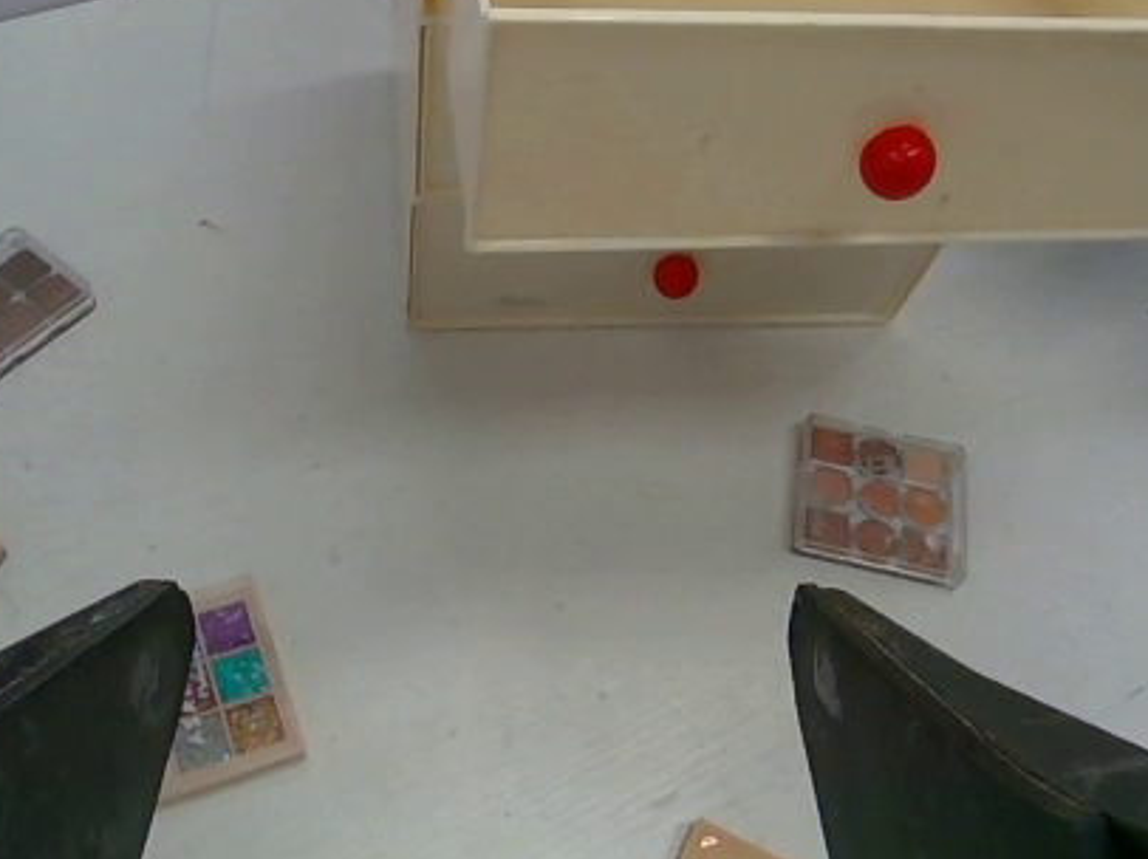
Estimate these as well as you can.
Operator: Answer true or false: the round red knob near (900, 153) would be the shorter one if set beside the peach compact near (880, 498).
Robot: true
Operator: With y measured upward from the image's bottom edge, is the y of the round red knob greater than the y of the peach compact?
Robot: yes
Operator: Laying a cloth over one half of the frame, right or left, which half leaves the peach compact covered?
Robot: right
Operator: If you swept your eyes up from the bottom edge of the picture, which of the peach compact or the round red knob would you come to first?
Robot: the peach compact
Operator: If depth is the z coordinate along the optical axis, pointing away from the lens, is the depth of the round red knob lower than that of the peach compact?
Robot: yes
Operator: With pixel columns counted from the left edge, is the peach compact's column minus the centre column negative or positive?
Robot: positive
